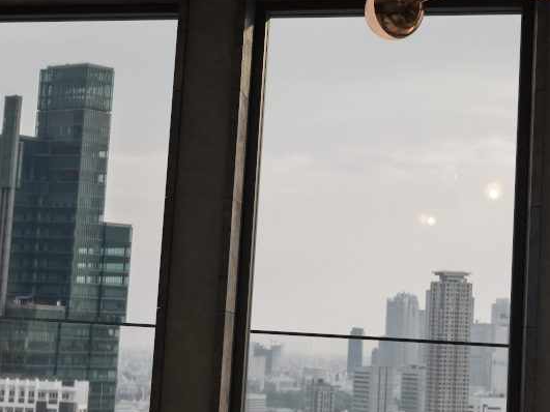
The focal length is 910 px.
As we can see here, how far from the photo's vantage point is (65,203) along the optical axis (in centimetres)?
540

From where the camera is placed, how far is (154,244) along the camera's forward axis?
525cm

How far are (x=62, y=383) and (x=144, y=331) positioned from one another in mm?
573

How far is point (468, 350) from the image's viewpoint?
189 inches

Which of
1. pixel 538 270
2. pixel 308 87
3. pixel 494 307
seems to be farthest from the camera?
pixel 308 87

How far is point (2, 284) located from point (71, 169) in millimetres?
797

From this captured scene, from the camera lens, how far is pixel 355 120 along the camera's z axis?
16.9 ft

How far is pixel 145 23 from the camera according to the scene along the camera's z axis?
5.50 m

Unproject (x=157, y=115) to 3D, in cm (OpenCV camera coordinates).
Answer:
(-68, -52, 538)

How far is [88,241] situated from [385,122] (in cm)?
184

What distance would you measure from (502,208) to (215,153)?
157 centimetres

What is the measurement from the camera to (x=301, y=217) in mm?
5114

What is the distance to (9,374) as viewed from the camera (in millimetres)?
5279

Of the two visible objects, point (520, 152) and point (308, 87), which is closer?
point (520, 152)

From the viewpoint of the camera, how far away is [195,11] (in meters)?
5.16

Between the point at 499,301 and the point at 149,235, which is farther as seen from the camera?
the point at 149,235

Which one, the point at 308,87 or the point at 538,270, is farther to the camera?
the point at 308,87

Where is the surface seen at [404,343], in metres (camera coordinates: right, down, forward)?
(0.70, 0.74, 4.88)

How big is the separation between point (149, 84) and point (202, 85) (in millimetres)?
491

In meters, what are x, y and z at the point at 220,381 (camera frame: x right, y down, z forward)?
(-0.29, 0.92, 4.73)

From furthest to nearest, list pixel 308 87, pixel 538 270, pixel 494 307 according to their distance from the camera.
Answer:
1. pixel 308 87
2. pixel 494 307
3. pixel 538 270

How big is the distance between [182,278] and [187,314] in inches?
7.6

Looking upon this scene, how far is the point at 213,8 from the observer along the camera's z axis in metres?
5.14
